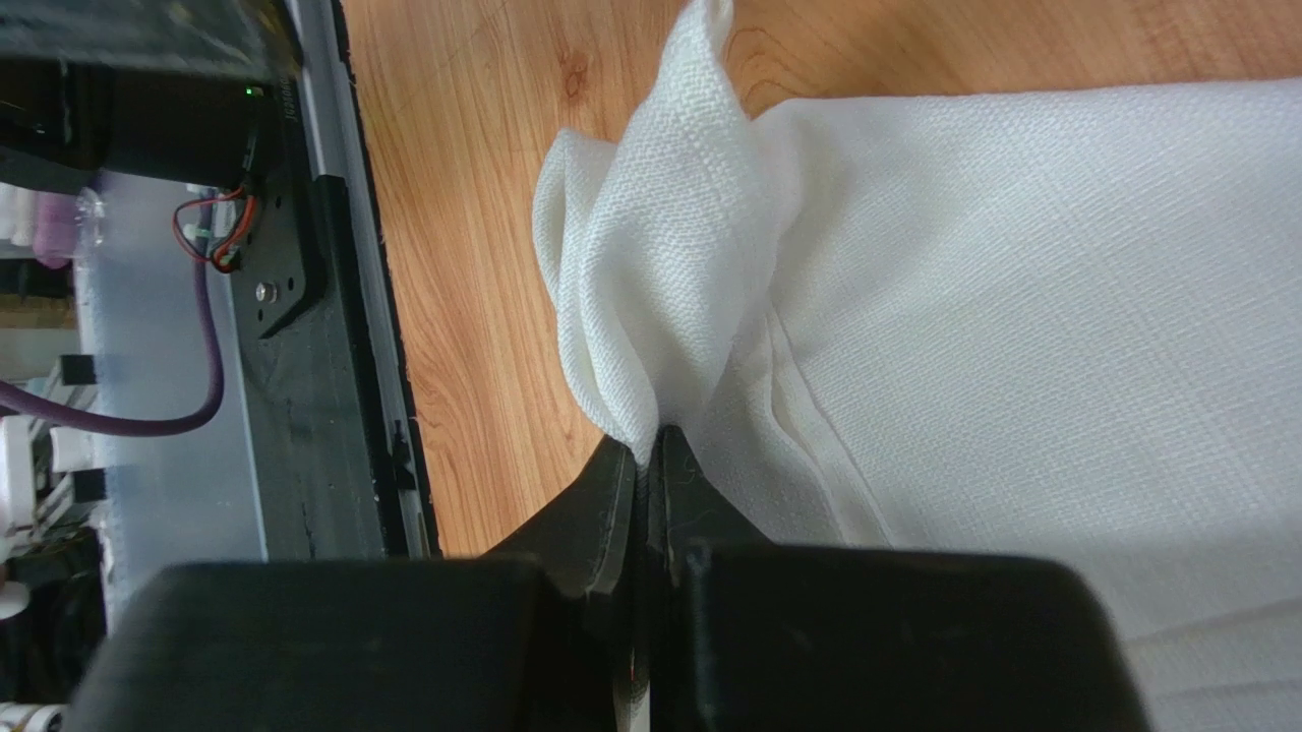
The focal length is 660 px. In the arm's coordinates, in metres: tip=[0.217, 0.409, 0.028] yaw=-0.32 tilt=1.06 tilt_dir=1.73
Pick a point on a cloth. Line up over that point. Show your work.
Cloth: at (942, 301)
Spot straight below the gripper: (675, 434)
Gap right in the picture ≈ 0.063 m
Gap up in the picture ≈ 0.027 m
Picture right, in the arm's axes = (cos(yaw), sin(yaw)) = (cos(-0.32), sin(-0.32)) = (0.949, -0.315)
Picture up, in the arm's axes = (-sin(yaw), cos(yaw)) = (0.315, 0.949)
Move = gap right × picture right + gap up × picture up = 0.063 × (0.949, -0.315) + 0.027 × (0.315, 0.949) = (0.068, 0.006) m
Target = tip + move = (0.217, 0.409) + (0.068, 0.006) = (0.285, 0.415) m
Length of the move = √(0.068² + 0.006²) = 0.068 m
Already lined up (within 0.02 m)? 0.068 ≥ 0.02, so no
